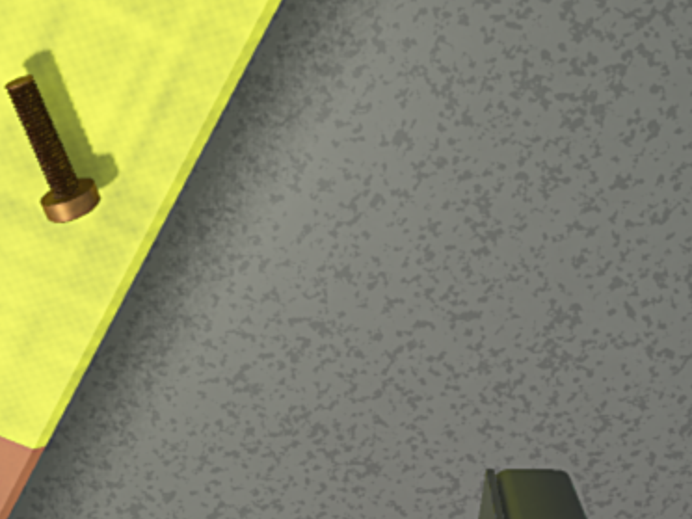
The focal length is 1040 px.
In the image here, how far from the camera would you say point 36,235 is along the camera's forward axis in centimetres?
17.8

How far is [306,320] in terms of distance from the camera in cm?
105.8

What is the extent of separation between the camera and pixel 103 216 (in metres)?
0.176

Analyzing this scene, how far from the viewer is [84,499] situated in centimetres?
116.1

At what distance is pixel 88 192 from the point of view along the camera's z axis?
16.6 centimetres

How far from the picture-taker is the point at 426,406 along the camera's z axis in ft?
3.658

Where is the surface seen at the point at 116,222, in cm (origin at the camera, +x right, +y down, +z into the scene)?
(-4.0, -0.6, 17.7)

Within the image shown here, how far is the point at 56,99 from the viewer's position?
0.166 meters

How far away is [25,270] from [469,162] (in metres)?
0.822

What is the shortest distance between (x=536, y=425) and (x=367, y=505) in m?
0.212

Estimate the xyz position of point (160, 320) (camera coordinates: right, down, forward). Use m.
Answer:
(-0.189, 0.063, 1.051)

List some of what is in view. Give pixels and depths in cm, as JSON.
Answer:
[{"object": "bolt", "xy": [51, 157], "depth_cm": 16.4}]

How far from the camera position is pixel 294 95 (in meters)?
0.940
